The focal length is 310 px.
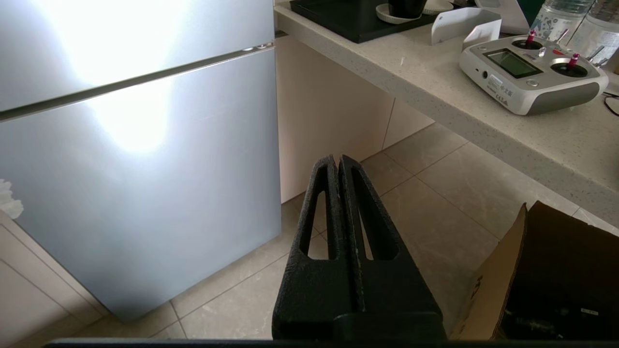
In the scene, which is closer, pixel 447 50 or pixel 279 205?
pixel 447 50

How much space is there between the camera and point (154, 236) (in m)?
0.86

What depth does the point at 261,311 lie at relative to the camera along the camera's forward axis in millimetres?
1083

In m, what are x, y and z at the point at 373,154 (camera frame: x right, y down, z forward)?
(0.307, -0.098, 1.498)

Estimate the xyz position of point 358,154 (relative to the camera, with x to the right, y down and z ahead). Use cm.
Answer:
(22.1, -9.5, 142.1)

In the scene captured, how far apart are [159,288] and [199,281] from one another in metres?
0.16

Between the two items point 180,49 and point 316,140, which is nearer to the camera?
point 180,49

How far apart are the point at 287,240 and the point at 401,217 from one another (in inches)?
19.52

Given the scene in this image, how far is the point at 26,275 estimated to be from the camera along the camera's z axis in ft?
2.61

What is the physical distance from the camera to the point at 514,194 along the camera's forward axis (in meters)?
1.45

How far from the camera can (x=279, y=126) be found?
1.02m

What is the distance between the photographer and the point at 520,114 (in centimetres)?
46.2

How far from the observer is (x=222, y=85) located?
0.72 m

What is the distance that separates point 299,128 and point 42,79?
69.5cm

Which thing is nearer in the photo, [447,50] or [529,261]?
[447,50]

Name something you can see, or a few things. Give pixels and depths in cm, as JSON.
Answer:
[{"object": "bottom door", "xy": [135, 159], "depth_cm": 69.9}]

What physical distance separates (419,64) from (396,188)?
3.121 ft

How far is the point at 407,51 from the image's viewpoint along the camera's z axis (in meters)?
0.61
